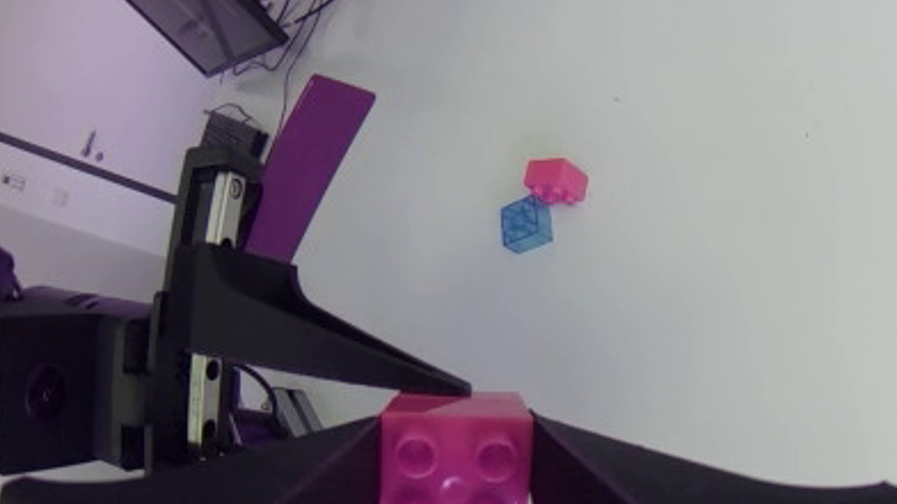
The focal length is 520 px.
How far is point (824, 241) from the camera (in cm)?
23.3
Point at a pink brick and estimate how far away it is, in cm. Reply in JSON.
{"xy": [557, 179], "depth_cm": 33.4}
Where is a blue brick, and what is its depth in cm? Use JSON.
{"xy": [525, 214], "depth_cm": 36.3}
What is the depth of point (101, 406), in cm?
12.9
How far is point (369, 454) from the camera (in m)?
0.096
